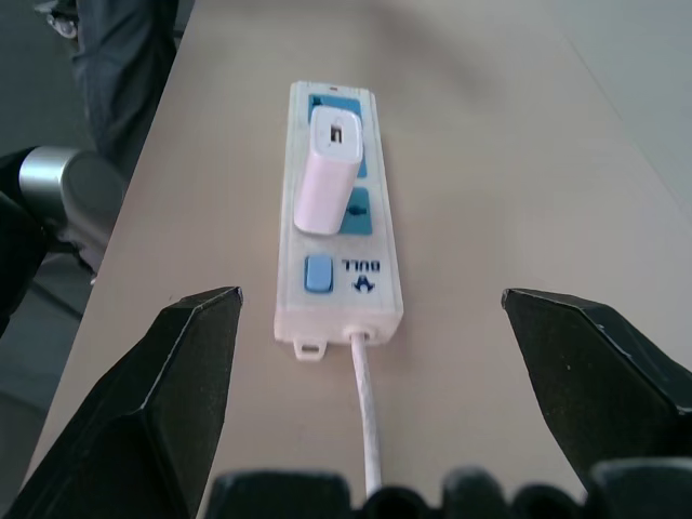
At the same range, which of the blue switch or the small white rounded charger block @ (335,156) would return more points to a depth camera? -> The small white rounded charger block.
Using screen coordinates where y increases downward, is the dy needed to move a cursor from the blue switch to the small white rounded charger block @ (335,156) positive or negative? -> Negative.
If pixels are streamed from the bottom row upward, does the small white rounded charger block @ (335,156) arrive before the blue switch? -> No.
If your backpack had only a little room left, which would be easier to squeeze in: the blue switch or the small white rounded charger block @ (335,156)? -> The blue switch.
